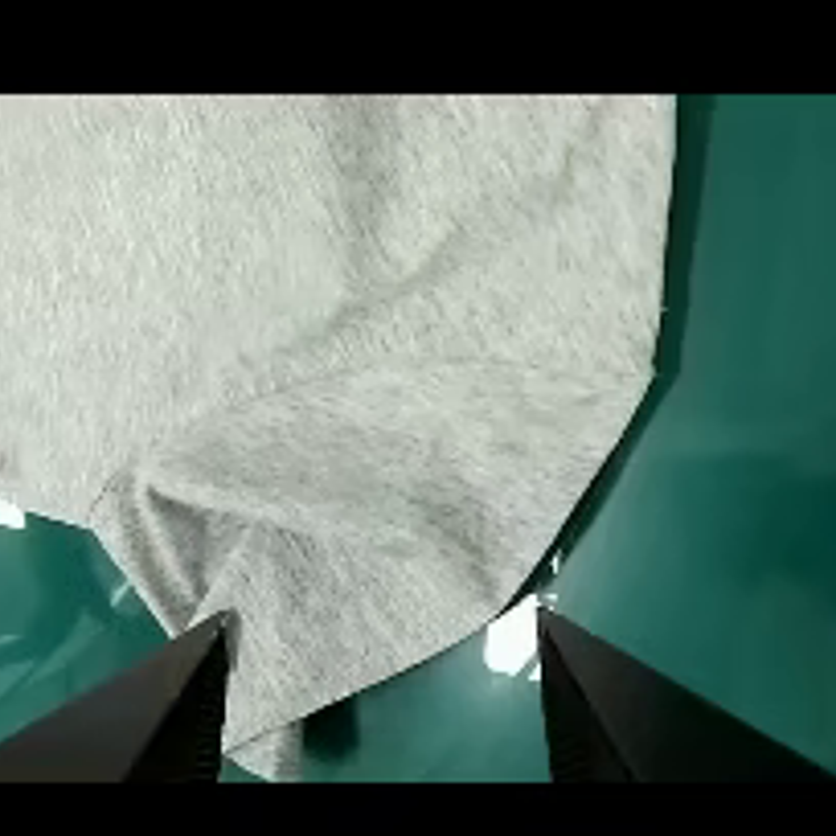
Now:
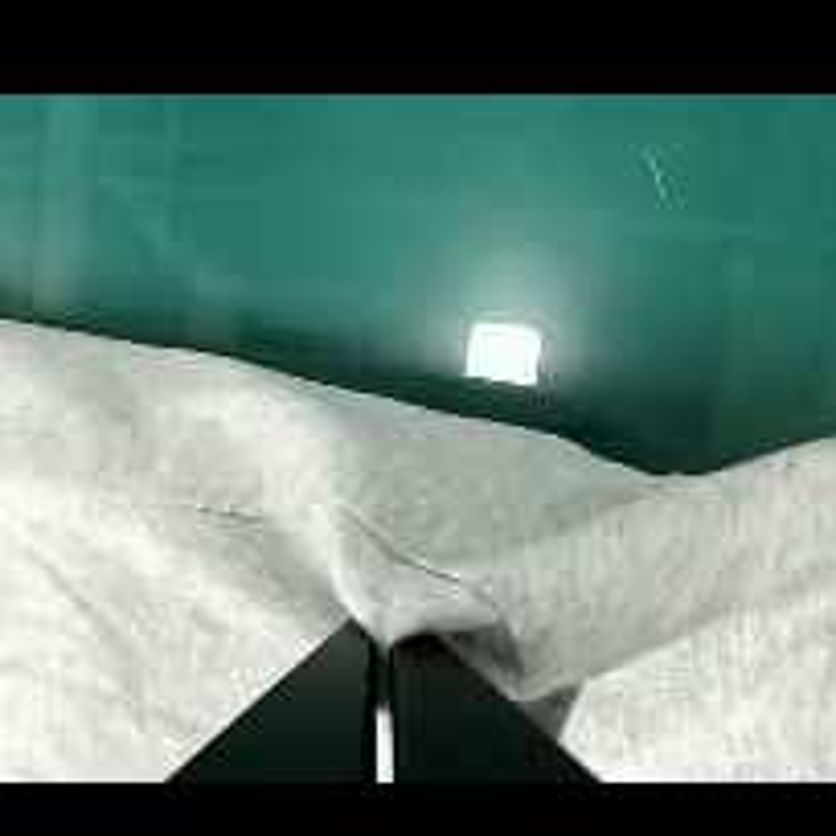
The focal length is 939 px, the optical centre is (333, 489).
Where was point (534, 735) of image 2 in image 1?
on the gripper
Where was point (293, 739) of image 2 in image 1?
on the gripper
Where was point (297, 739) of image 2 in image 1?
on the gripper
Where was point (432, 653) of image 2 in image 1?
on the gripper
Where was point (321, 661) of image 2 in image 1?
on the gripper
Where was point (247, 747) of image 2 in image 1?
on the gripper
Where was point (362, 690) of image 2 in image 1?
on the gripper
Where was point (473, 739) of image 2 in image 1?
on the gripper
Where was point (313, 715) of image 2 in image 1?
on the gripper
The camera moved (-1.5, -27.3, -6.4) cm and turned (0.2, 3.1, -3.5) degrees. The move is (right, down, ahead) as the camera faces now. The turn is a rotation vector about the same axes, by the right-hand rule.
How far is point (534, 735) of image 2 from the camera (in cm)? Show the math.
Same point in image 1: it moves with the camera, so can't triangulate
Depth: about 11.5 cm
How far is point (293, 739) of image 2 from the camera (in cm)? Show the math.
Same point in image 1: it moves with the camera, so can't triangulate
Depth: about 11.3 cm
